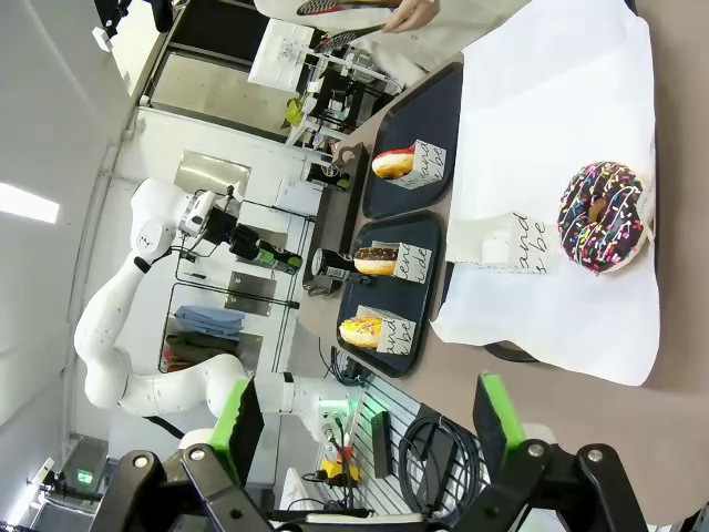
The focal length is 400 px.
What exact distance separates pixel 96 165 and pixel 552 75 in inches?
157.04

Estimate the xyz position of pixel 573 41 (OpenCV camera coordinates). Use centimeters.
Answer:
(24.0, -25.5, 34.3)

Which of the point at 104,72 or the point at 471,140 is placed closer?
the point at 471,140

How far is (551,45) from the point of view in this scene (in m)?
0.376

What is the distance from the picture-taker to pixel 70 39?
202.9cm

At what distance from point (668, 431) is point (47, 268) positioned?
149.38 inches

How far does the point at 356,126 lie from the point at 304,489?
2.895 m

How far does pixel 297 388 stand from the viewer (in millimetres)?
1060

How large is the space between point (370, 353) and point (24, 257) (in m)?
3.019

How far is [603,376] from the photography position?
263 mm

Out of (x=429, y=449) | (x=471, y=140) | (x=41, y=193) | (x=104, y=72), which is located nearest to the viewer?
(x=471, y=140)

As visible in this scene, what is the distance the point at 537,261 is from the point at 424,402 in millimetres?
264

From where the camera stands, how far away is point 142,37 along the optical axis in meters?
3.168

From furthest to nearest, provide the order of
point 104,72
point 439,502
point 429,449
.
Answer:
point 104,72 > point 429,449 > point 439,502

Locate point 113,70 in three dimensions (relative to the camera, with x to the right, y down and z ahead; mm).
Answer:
(-2210, -1859, 2862)

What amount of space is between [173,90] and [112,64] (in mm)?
983

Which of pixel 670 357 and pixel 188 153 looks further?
pixel 188 153

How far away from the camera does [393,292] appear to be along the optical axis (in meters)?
0.691

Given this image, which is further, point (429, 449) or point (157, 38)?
point (157, 38)

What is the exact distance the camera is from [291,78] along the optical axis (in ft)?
9.789

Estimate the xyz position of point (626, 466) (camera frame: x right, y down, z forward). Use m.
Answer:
(0.218, 0.155, 0.244)

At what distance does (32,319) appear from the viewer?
256.3 centimetres

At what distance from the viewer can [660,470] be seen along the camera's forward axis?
21.4 cm
